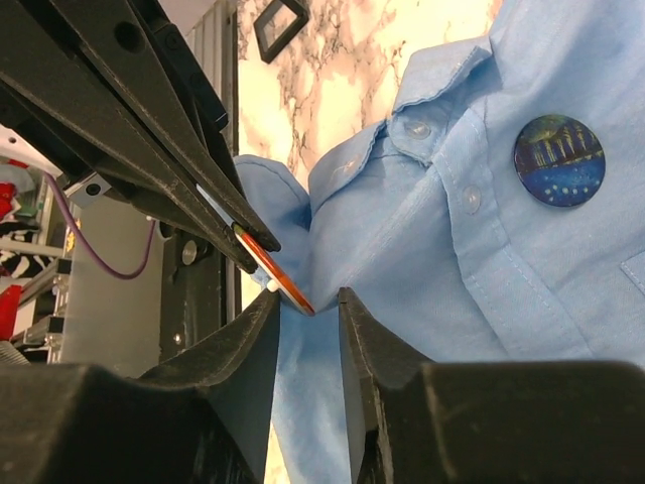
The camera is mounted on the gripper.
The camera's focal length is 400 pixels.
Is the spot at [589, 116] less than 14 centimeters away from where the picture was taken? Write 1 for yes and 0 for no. 0
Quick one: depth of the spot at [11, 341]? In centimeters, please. 92.2 centimeters
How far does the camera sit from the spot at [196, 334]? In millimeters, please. 439 millimeters
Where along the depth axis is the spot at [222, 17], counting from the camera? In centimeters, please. 55.7 centimeters
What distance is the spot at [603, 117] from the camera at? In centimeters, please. 20.6 centimeters
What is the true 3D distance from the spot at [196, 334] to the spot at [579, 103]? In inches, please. 15.8 inches
